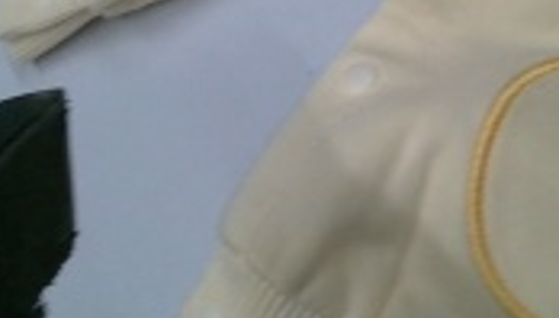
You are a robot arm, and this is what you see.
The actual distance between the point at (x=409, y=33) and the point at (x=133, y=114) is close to 0.083 m.
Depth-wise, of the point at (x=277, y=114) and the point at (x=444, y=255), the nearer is the point at (x=444, y=255).
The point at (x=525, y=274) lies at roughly 0.145 m from the camera.
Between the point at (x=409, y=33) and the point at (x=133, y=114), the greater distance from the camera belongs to the point at (x=133, y=114).
